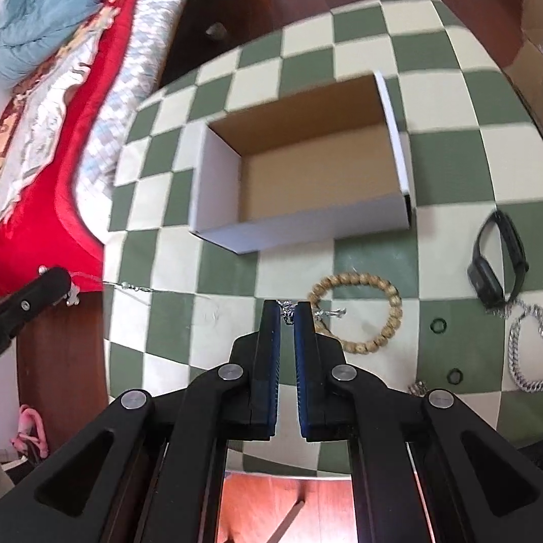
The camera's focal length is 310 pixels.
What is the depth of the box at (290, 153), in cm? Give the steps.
Actual size ≈ 13.2 cm
Opposite edges: (282, 97), (304, 242)
Apparent size = √((304 - 282)² + (242 - 97)²) = 147 px
Depth = focal length × actual size / apparent size = 310 × 13.2 / 147 = 27.8 cm
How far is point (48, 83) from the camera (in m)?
0.932
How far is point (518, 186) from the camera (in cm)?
21.7
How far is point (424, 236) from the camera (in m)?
0.244
